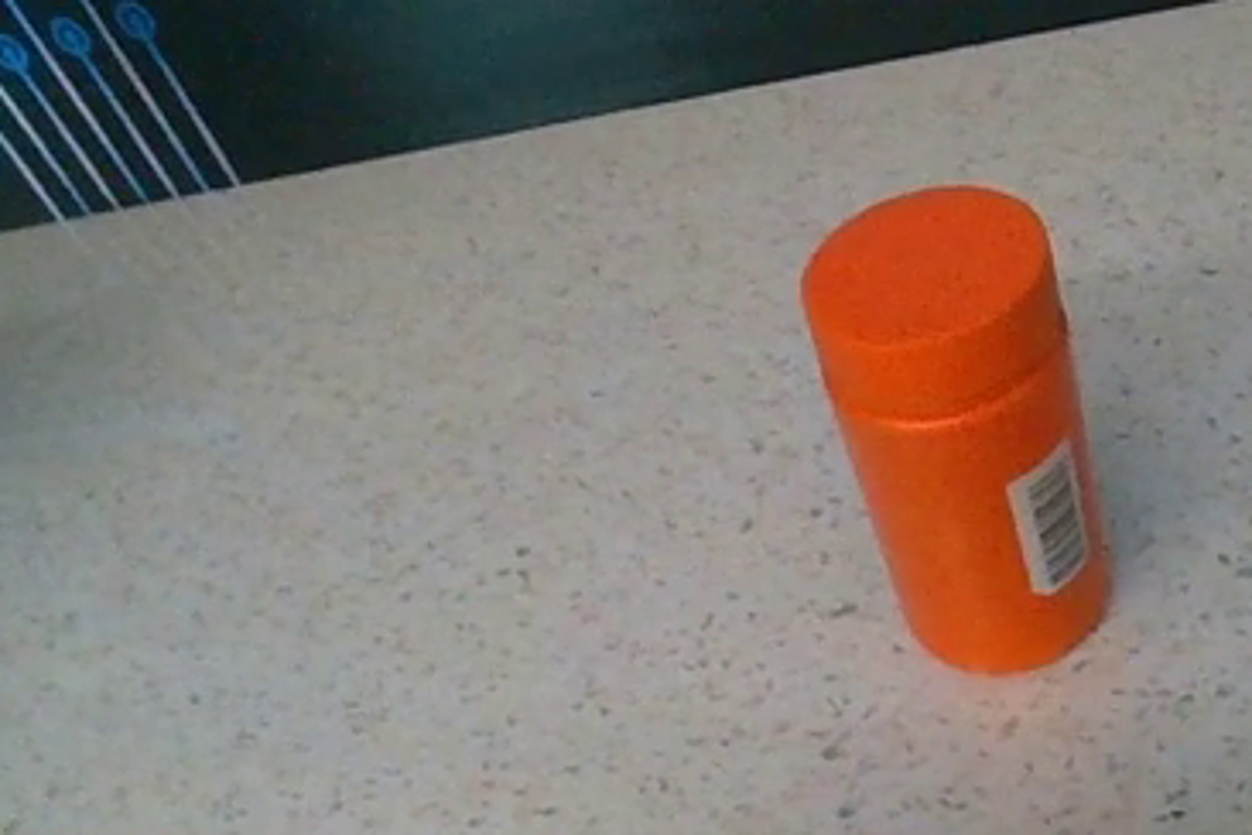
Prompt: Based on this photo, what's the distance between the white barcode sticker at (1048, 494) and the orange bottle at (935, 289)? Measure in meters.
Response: 0.054 meters or so.

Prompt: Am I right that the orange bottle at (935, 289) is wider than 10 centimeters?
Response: No.

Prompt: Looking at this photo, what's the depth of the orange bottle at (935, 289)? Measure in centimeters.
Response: Somewhere near 26.1 centimeters.

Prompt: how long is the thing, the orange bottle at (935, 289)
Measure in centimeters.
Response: It's about 11.6 centimeters long.

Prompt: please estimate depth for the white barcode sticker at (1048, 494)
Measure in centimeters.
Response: I'd estimate 28.6 centimeters.

